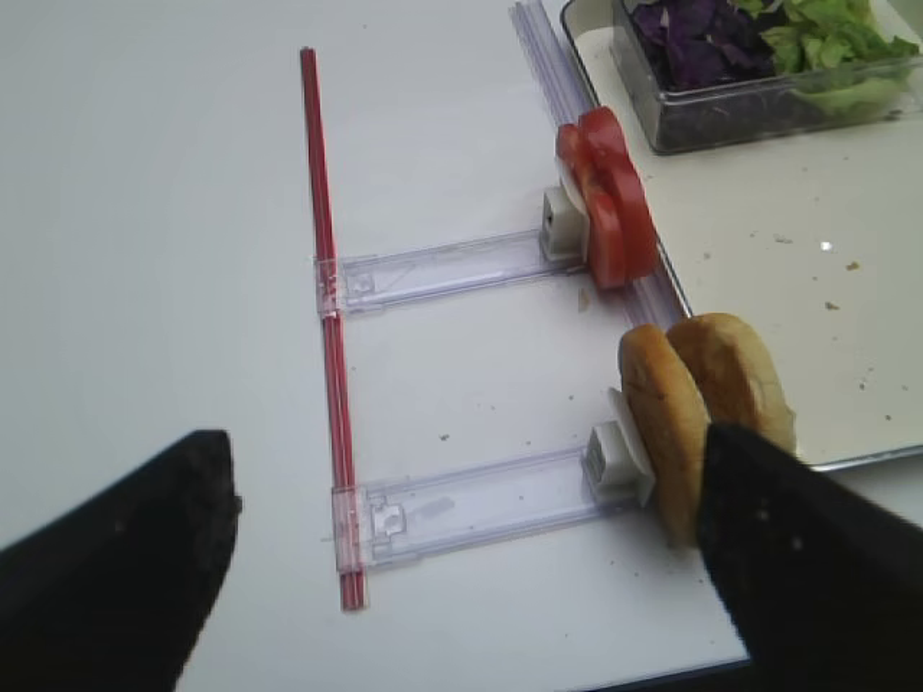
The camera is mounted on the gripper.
What's the lateral misalignment of the tray near (786, 234) relative to the jaws? Use mm. No need to be exact. Answer in JSON. Use signs: + is right. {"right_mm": 186}
L/R offset to the red strip from the tips? Use mm. No need to be exact. Answer in JSON. Count right as positive. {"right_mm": -68}
Depth to the red strip, please. Use mm. No need to be exact. Answer in JSON. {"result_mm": 381}
Forward distance along the approach axis, fingertips to the tray near (786, 234)? Use mm. No need to be exact. Answer in JSON. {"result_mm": 288}
